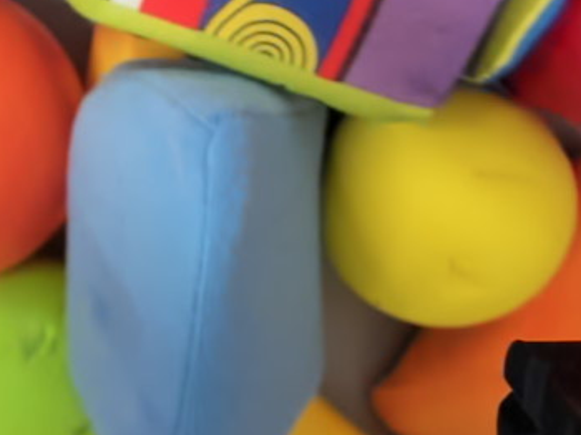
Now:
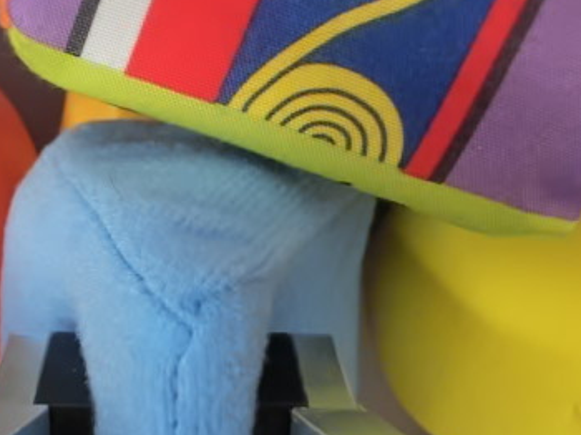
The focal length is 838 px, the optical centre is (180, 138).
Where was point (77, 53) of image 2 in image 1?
out of view
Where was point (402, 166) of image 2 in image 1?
[316, 72]
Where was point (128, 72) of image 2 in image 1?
[141, 10]
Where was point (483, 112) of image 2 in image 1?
[366, 34]
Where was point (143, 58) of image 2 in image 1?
[150, 1]
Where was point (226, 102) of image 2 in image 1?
[203, 29]
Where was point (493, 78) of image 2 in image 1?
[372, 13]
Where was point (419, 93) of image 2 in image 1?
[325, 23]
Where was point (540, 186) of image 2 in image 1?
[405, 84]
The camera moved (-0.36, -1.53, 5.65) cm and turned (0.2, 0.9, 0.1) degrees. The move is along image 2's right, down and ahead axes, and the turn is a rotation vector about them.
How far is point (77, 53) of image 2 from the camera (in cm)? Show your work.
Match in image 1: out of view, so can't triangulate
Depth ≈ 9.8 cm
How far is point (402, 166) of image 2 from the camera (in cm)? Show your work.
Match in image 1: (316, 72)
Lens distortion: small
Without the rotation = (316, 72) rotated by (-0.2, -0.9, -0.1) degrees = (302, 75)
Shift in x = 302 - 402 = -100 px
Pixels from centre = 302 - 180 = 122 px
Depth = (focal length * move right - pixels from centre * move ahead) / shift = (838 * (-0.36) - 122 * 5.65) / (-100) = (-301.68 - 689.3) / (-100) = -990.98 / (-100) = 9.9 cm
